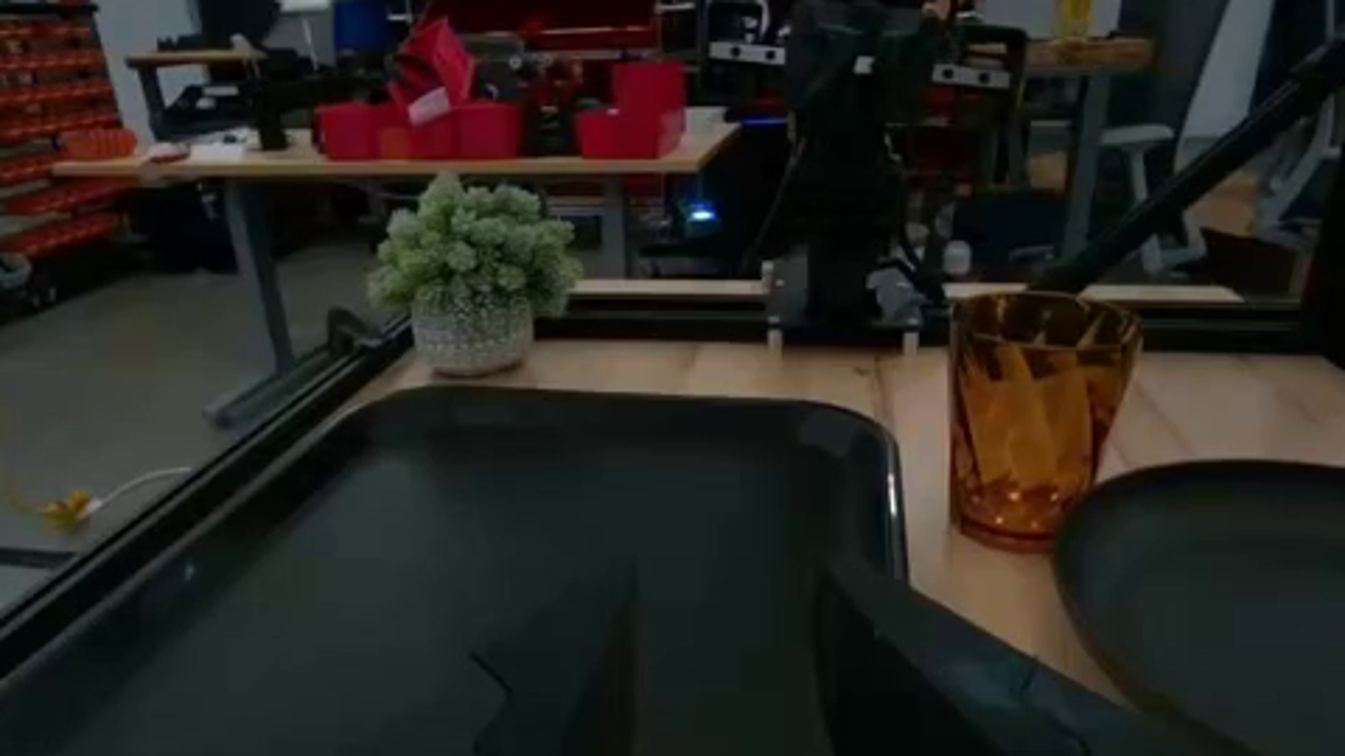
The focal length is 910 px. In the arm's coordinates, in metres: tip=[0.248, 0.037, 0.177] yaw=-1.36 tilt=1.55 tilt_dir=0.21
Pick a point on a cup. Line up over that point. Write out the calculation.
Cup: at (1052, 387)
Where the gripper would land: below the image
Gap right in the image: about 0.168 m
Gap up in the image: about 0.303 m
Image right, in the arm's axes = (cos(yaw), sin(yaw)) = (cos(-1.36), sin(-1.36)) = (0.209, -0.978)
Image up, in the arm's axes = (-sin(yaw), cos(yaw)) = (0.978, 0.209)
Move = gap right * image right + gap up * image up = 0.168 * (0.209, -0.978) + 0.303 * (0.978, 0.209) = (0.331, -0.101) m
Goal = tip + move = (0.248, 0.037) + (0.331, -0.101) = (0.579, -0.064) m
Distance to move = sqrt(0.331^2 + (-0.101)^2) = 0.346 m
Lined up before the move (within 0.02 m)? 0.346 >= 0.02, so no
